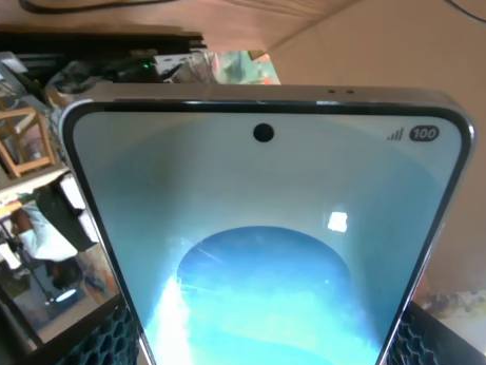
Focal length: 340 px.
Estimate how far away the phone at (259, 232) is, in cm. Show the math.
True size ≈ 7.1 cm
Edge pixels: (98, 232), (438, 232)
Size in the image = 438 − 98 = 340 px
Depth = focal length × true size ÷ size in the image = 340 × 7.1 ÷ 340 = 7.1 cm
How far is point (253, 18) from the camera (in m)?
0.533
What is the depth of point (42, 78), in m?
0.325
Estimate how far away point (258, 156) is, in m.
0.062
